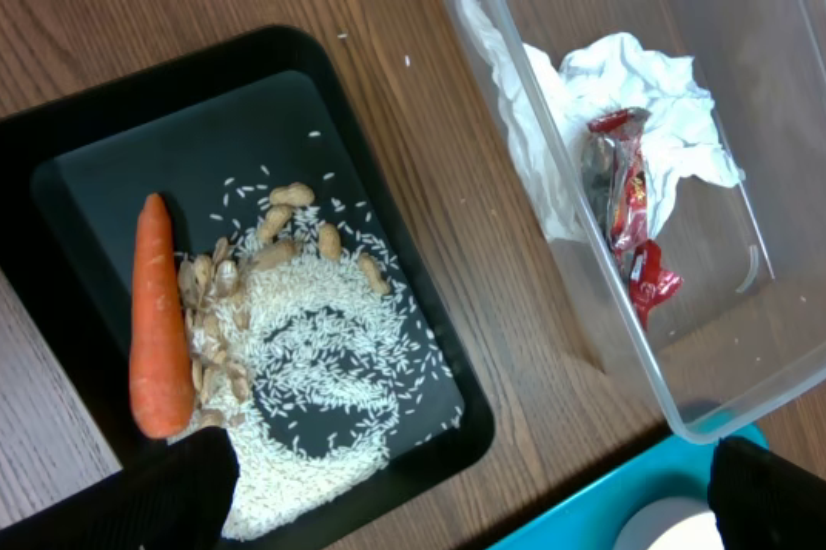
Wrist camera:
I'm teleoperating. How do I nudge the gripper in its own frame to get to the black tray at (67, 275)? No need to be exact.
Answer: Left: 23 centimetres, down: 5 centimetres, forward: 18 centimetres
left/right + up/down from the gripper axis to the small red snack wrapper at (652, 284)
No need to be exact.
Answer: Right: 11 centimetres, down: 7 centimetres
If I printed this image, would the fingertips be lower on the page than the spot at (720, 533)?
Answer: No
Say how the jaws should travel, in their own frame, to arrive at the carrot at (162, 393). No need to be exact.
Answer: Left: 17 centimetres, down: 10 centimetres, forward: 14 centimetres
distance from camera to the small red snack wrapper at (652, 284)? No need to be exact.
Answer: 32 centimetres
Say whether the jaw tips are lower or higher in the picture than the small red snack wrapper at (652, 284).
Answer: Lower
